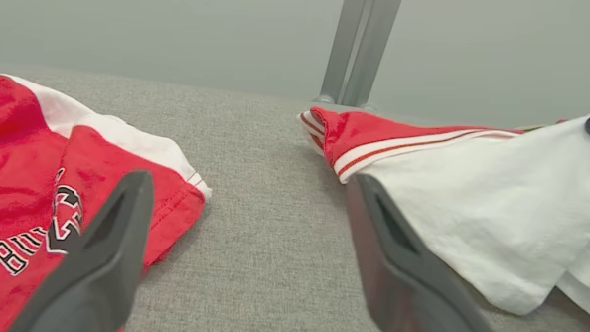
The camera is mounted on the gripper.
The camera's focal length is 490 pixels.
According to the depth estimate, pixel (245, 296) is 9.5 inches from the camera.
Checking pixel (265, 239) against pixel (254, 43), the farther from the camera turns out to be pixel (254, 43).
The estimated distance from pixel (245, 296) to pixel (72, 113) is 6.8 inches.
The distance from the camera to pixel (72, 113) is 12.1 inches.
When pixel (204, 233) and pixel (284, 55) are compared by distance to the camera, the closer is pixel (204, 233).
